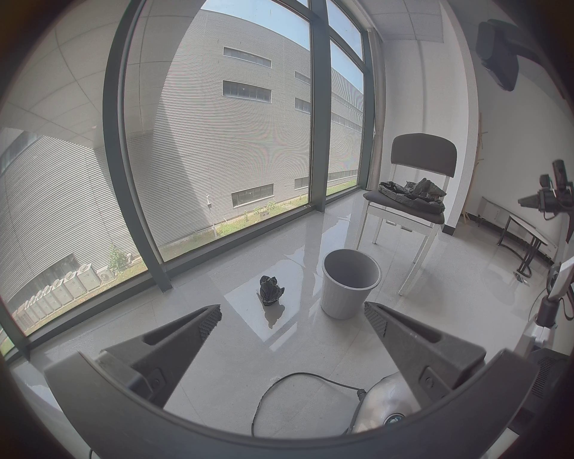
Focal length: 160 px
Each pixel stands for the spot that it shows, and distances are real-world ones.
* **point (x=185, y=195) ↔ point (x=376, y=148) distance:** 2577 millimeters
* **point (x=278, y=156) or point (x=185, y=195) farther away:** point (x=278, y=156)
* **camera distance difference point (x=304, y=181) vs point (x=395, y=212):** 813 millimeters
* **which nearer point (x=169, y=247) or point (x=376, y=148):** point (x=169, y=247)
